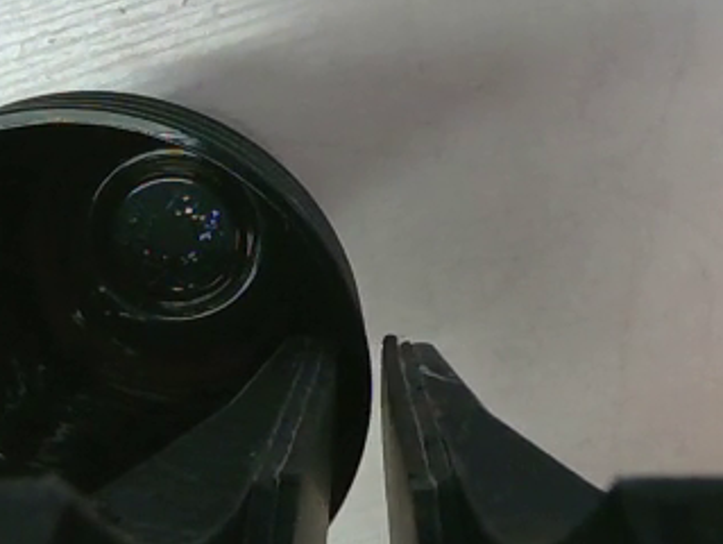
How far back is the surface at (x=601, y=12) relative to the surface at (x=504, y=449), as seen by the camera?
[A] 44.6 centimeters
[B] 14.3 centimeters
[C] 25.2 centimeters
[B]

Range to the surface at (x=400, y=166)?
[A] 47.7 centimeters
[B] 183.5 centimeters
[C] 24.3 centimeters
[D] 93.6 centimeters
[C]

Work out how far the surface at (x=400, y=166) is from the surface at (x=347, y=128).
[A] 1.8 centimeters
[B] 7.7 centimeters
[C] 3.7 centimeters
[A]

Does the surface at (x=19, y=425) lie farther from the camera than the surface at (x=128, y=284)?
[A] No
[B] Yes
[A]

